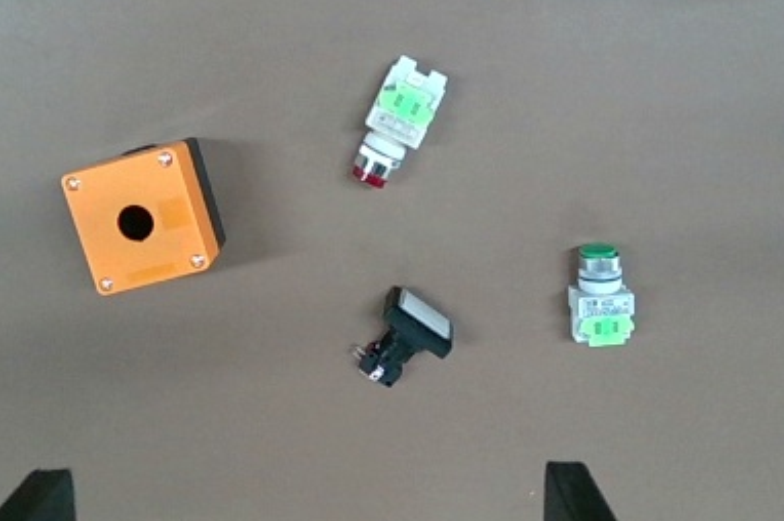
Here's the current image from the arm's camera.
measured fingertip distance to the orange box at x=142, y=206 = 0.333 m
